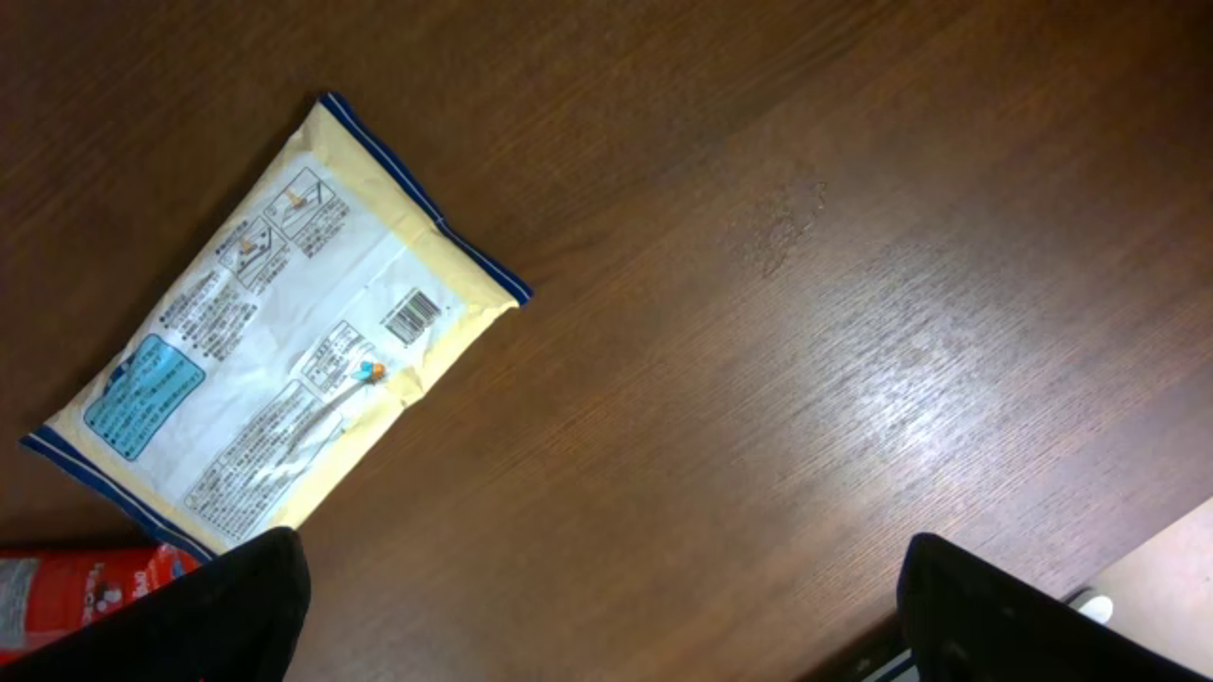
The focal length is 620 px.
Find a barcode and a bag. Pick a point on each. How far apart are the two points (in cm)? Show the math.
Barcode: pixel (414, 315), depth ≈ 30.3 cm
Bag: pixel (334, 296), depth ≈ 29.8 cm
Offset in the image plane ≈ 3.9 cm
Depth offset = 30.3 - 29.8 = 0.5 cm
Distance = √(offset in the image plane² + depth offset²) = √(3.9² + 0.5²) = 3.9 cm
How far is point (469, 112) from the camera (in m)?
0.31
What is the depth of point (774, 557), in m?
0.38
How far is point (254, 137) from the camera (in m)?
0.31
